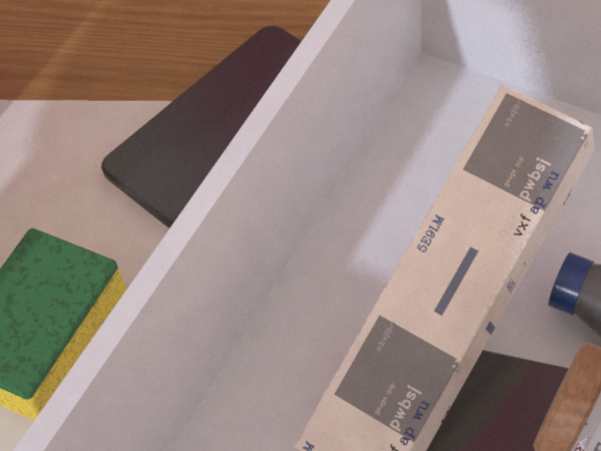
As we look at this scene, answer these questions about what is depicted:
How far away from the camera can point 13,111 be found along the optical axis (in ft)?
2.416

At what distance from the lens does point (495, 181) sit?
555 mm

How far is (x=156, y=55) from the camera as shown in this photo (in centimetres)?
75.3

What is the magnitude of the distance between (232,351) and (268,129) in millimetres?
131

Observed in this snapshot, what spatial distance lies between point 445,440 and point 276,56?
272 millimetres

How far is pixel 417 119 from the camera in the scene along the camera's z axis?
2.309 ft

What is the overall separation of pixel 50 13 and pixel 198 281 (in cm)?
30.3

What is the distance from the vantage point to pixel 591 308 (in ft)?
1.935

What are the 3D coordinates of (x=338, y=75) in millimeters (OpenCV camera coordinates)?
(20, -78, 619)

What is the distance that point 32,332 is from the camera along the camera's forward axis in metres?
0.606

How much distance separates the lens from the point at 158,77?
74.3 centimetres

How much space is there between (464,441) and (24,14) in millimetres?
409

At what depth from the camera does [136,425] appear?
1.805 ft

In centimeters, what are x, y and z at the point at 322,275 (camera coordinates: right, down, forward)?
(1.2, 2.7, 64.9)

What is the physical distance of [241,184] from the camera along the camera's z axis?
0.557m

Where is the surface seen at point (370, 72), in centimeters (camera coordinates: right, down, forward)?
(3.9, -8.5, 66.2)
